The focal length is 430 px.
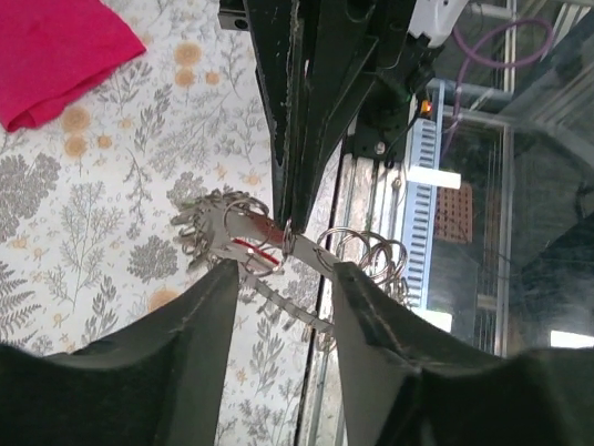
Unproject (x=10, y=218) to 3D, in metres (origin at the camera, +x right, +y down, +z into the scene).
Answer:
(-0.367, -0.006, 0.543)

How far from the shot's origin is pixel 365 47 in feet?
0.521

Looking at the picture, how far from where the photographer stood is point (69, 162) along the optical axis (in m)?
0.566

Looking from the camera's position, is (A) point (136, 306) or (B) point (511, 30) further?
(B) point (511, 30)

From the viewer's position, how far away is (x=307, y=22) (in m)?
0.129

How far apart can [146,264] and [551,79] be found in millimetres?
637

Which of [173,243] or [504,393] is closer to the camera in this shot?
[504,393]

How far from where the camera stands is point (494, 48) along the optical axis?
2.147ft

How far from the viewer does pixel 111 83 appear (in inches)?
23.65

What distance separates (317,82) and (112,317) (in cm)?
47.1

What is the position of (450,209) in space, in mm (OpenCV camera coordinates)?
(203, -19, 572)

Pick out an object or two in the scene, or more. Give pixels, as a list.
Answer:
- red key (259, 253)

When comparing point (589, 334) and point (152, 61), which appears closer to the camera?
point (589, 334)

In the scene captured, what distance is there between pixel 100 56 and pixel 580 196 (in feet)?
2.273

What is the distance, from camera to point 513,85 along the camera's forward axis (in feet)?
2.076

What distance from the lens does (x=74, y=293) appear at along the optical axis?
0.521m

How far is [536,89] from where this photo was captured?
63.3 centimetres

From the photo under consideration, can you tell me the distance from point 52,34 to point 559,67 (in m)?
0.748
